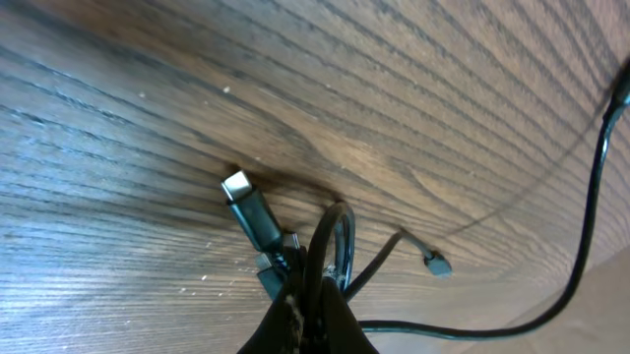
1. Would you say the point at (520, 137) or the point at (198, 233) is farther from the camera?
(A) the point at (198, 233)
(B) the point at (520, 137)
B
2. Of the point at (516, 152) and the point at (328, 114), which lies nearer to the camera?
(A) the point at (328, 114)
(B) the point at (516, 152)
A
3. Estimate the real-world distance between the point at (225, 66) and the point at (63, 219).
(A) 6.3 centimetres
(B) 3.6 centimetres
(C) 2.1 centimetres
A
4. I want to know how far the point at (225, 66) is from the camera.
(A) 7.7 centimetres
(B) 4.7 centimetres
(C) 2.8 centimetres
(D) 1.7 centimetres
A
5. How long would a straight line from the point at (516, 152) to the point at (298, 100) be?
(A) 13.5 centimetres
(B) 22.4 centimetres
A
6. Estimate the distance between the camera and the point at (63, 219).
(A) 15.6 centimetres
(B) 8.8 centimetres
B
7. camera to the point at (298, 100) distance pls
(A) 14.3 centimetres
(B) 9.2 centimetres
B
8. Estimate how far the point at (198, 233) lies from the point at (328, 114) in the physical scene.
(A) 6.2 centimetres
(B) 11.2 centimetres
A
